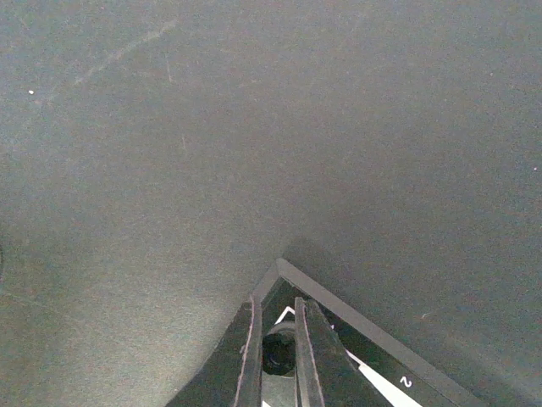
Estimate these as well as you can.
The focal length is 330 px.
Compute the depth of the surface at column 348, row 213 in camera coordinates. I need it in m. 0.144 m.
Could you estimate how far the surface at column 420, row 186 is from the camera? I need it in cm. 14.2 cm.
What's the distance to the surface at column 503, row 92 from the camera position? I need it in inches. 5.7 in.
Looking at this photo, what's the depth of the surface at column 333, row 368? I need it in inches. 2.3 in.
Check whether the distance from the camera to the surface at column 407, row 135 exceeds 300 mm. No.
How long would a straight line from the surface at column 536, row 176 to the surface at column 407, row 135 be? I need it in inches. 2.1 in.
